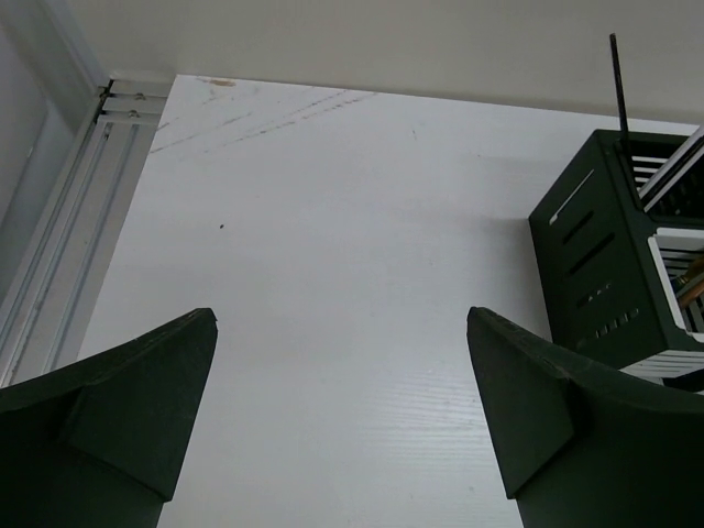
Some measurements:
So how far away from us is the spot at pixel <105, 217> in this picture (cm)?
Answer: About 43.5cm.
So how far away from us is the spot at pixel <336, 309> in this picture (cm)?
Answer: About 39.5cm.
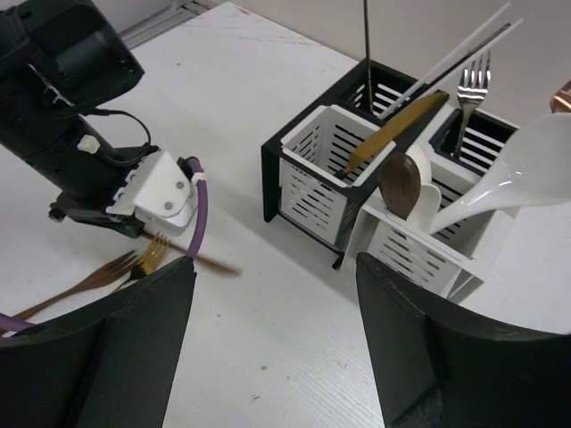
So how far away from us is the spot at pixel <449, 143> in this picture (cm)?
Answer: About 38.5cm.
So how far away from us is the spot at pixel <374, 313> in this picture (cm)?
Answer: About 11.8cm.
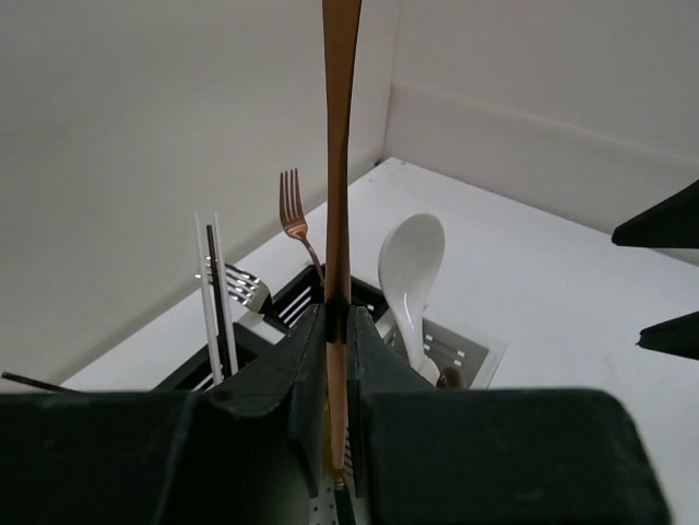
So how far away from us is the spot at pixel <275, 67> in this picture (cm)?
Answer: About 51.0cm.
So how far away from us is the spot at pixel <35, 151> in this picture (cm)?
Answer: About 32.8cm.
